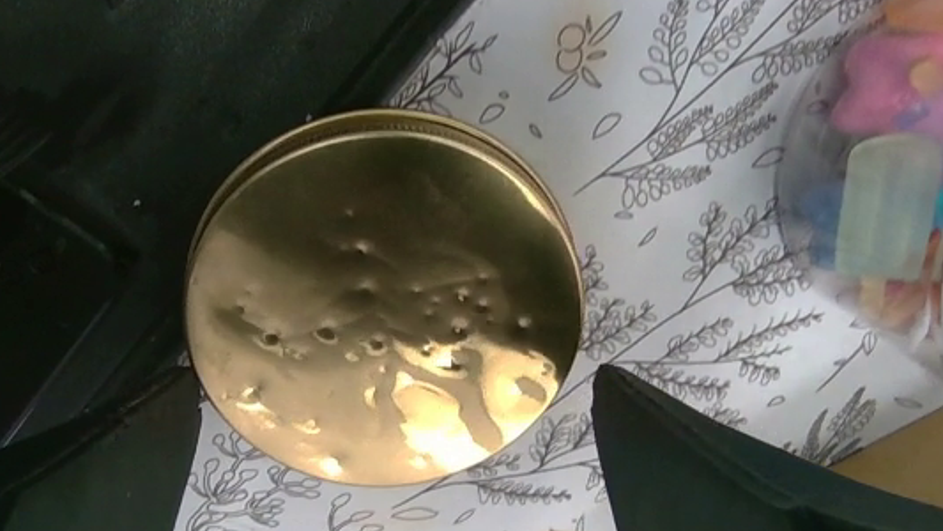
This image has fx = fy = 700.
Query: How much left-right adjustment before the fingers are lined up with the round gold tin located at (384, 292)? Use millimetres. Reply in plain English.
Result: Maybe 2 mm left.
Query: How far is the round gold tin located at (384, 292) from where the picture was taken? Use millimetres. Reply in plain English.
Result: Roughly 126 mm.
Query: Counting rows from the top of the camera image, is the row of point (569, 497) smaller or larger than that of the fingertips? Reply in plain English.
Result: The row number is larger for point (569, 497).
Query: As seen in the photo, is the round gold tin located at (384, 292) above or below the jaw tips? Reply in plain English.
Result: In the photo, the round gold tin located at (384, 292) is above the jaw tips.
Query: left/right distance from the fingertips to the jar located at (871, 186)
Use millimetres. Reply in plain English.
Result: For the jar located at (871, 186): 86 mm right.
